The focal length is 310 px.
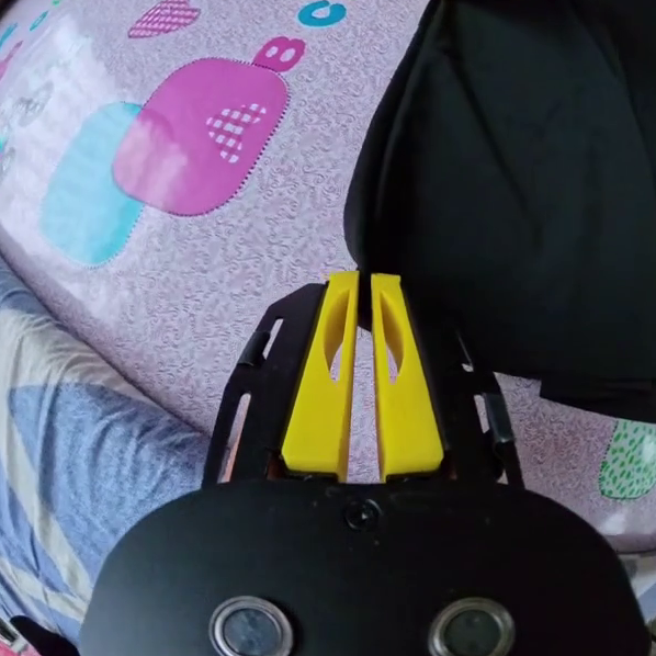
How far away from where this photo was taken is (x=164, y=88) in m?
0.213

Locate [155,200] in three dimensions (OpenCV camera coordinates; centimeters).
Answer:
(-14.3, -9.6, 21.7)

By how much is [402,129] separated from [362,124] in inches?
1.40

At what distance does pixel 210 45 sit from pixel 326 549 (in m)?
0.368

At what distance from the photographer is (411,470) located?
6.5 centimetres

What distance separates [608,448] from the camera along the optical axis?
0.211m

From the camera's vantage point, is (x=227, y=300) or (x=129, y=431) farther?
(x=227, y=300)

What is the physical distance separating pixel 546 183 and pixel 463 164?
76mm

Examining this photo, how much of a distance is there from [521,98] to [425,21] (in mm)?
122

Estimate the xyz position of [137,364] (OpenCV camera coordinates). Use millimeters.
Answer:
(-148, 33, 220)

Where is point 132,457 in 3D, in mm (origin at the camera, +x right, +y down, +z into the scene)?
(-125, 85, 170)

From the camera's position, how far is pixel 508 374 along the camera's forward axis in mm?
208

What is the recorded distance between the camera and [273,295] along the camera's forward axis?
21.8cm

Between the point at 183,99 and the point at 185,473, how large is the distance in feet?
0.960

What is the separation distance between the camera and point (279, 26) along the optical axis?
8.20 inches

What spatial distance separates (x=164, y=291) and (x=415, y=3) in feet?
1.261

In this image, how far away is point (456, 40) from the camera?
0.617 ft

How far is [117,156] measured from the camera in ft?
0.707

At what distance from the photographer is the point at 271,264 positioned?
0.218 meters
